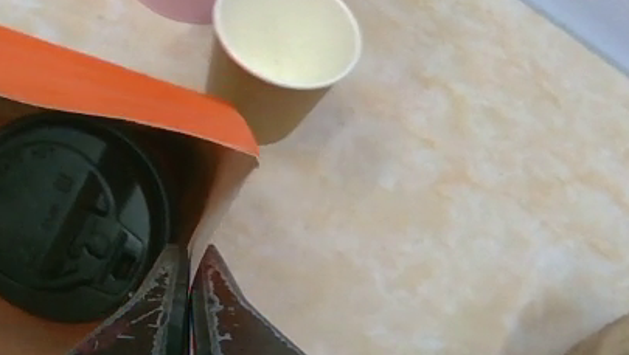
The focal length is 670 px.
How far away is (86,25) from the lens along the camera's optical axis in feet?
1.49

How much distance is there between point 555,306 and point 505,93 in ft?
0.58

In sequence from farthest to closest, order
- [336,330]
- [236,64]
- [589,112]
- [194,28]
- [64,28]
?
[589,112] → [194,28] → [64,28] → [336,330] → [236,64]

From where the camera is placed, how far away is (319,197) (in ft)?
1.49

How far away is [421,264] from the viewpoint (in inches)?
17.95

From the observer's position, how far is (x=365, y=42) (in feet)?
1.78

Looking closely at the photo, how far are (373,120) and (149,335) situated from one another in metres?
0.42

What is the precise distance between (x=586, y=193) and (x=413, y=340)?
0.20 meters

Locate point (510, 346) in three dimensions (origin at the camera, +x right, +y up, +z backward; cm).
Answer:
(12.1, -10.7, -44.9)

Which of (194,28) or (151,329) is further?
(194,28)

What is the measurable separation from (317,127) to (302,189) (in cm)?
5.4

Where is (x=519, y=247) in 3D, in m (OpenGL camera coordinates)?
(0.139, -0.048, -0.492)

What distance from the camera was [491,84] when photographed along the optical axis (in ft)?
1.85

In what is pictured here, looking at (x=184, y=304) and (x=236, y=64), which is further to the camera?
(x=236, y=64)

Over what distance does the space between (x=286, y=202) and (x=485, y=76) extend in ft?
0.73

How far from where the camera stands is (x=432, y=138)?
514 mm

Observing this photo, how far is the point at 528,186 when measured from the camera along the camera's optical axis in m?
0.52

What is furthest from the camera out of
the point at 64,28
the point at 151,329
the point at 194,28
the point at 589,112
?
the point at 589,112

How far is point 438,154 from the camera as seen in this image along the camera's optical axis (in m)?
0.51

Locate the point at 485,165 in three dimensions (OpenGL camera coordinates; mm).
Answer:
(123, 9, -519)

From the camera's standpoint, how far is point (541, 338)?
46.0cm

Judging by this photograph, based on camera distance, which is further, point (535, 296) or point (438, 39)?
point (438, 39)

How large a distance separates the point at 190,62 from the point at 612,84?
37.2cm
